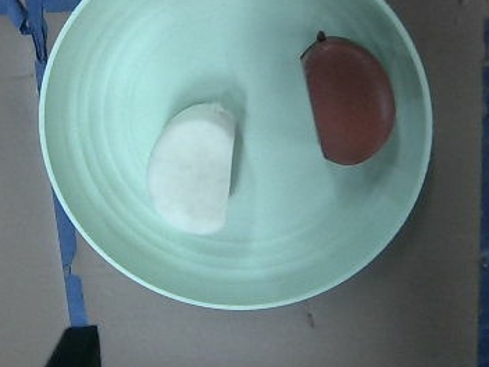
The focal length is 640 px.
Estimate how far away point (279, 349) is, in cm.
38.7
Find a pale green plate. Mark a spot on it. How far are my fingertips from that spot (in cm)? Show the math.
Where the fingertips would meet: pixel (292, 340), depth ≈ 16.0 cm
Pale green plate: pixel (209, 17), depth ≈ 33.8 cm
Forward = object depth − fingertip depth = 33.8 − 16.0 = 17.8 cm
Right of the fingertips ≈ -3.0 cm
Down from the fingertips ≈ -10.6 cm
Straight-line distance = √(forward² + right² + down²) = √(17.8² + (-3.0)² + (-10.6)²) = 20.9 cm
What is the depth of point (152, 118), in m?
0.352
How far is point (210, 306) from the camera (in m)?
0.347
